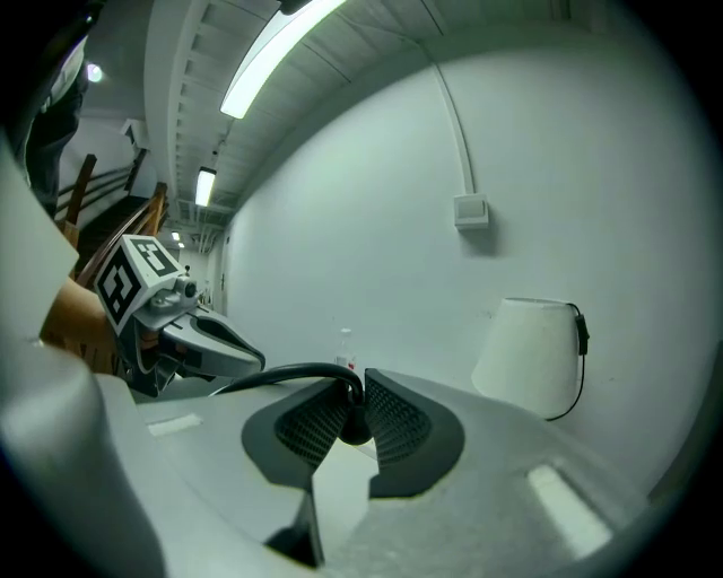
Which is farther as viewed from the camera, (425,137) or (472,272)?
(425,137)

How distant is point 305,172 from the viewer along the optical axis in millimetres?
931

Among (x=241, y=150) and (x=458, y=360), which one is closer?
(x=458, y=360)

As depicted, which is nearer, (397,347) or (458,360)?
(458,360)

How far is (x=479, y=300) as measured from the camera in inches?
14.92

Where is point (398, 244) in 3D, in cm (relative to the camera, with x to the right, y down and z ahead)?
(12.1, -13.5, 53.0)

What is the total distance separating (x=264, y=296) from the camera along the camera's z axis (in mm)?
1204

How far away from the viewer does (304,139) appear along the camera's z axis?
3.303 feet

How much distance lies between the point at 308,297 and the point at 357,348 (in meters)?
0.365

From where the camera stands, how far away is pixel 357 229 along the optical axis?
638mm

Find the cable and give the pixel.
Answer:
[282, 371]

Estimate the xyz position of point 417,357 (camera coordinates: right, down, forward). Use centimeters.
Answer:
(17.0, 21.0, 47.4)

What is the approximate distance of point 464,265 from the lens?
15.91 inches

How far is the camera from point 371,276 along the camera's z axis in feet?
1.945

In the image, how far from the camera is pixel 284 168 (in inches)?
46.28

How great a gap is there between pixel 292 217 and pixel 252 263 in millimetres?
786

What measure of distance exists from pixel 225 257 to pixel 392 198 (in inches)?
130.81

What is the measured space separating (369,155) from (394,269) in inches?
19.94
